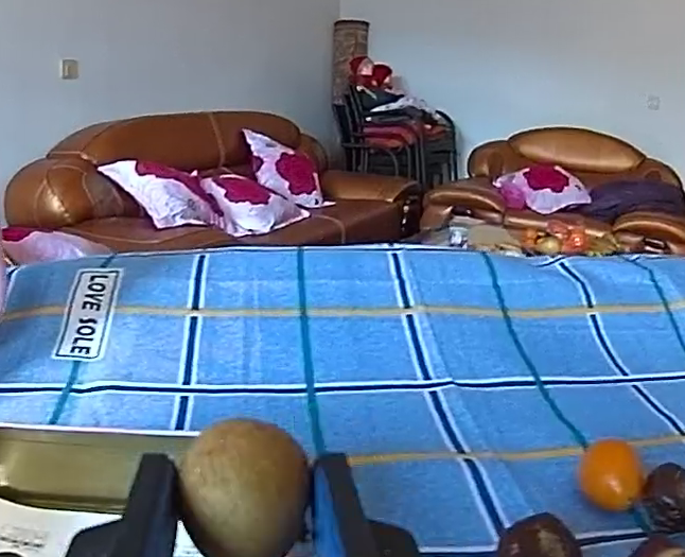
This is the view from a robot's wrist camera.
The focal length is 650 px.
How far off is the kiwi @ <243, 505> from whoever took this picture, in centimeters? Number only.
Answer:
10.3
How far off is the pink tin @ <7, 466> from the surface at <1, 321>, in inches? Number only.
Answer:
7.8
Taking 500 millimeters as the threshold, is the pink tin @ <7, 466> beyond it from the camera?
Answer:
No.
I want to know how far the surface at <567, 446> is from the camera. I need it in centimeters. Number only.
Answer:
35.3
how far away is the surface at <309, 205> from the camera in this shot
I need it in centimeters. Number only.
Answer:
314.3
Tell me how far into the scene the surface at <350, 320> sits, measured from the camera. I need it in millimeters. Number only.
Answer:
464
